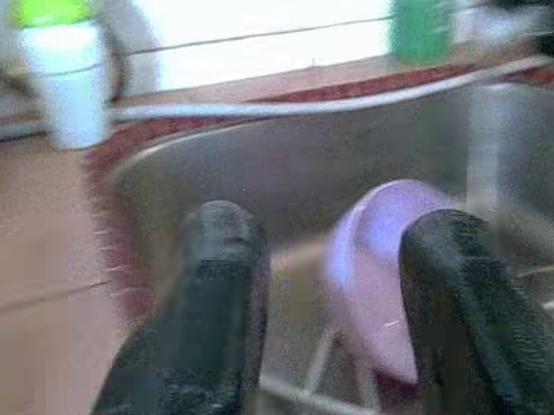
<question>distance camera the point at <434, 412>
Give it in centimetres. Format: JSON</question>
<answer>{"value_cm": 8.3}</answer>
<question>What is the true 3D distance from the point at <434, 412> to the point at <79, 154> in centimetres? Format: JSON</question>
<answer>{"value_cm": 34.7}</answer>
<question>Give me the depth of the point at <226, 46>. Give it in centimetres. Format: JSON</question>
<answer>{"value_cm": 51.1}</answer>
<question>Tell me the distance from the viewpoint to the point at <459, 180>. Give it in centimetres. Format: JSON</question>
<answer>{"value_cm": 55.3}</answer>
